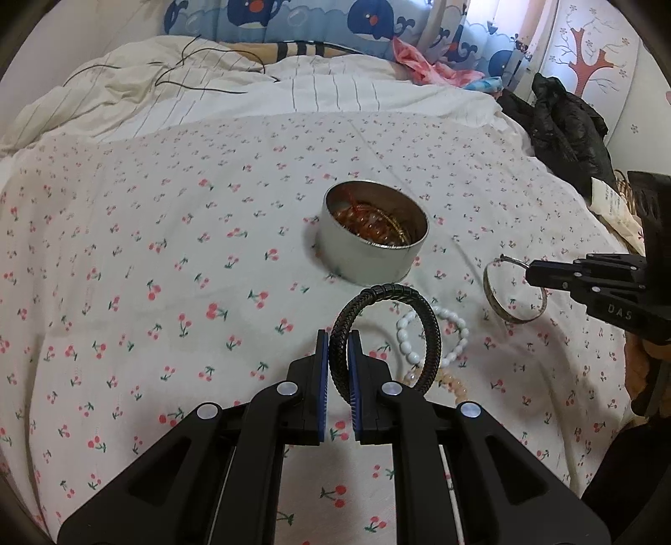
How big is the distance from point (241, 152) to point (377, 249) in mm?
250

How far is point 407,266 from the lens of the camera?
0.218 meters

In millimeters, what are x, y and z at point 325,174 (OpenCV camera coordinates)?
(-10, -128, 317)

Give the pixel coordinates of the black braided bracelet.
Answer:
(420, 336)

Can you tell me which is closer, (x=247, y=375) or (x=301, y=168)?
(x=247, y=375)

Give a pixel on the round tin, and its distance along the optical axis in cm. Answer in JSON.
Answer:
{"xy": [369, 260], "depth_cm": 20.2}

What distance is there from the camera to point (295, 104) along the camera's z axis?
1.597 ft

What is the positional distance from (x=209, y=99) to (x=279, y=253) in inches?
19.50

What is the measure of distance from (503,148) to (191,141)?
75.9 cm

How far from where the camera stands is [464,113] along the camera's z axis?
2.051ft

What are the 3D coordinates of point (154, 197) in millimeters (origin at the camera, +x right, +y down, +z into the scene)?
(-199, -85, 229)

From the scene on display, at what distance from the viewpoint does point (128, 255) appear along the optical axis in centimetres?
18.5

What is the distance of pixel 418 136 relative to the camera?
44.2cm

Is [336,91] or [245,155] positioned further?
[336,91]

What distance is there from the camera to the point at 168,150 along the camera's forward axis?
306 mm

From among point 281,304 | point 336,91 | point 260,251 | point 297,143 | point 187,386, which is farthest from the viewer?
point 336,91

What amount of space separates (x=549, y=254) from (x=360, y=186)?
0.313 metres

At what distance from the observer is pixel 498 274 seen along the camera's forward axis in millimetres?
252

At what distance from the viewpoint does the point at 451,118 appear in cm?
59.2
